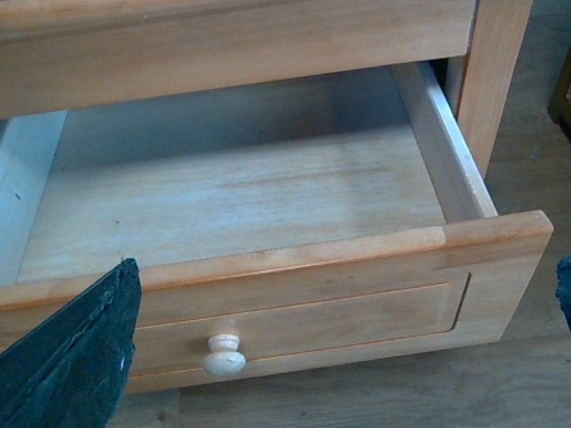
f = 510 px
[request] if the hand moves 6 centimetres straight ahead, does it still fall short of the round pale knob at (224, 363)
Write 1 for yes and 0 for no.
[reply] 1
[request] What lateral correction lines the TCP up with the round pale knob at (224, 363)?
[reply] 5.1 centimetres to the left.
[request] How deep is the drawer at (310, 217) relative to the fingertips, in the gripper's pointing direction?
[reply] About 25.5 centimetres.
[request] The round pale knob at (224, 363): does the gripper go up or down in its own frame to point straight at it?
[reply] Down.
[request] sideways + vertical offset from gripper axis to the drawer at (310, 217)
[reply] 0.1 centimetres to the right and 17.8 centimetres down.
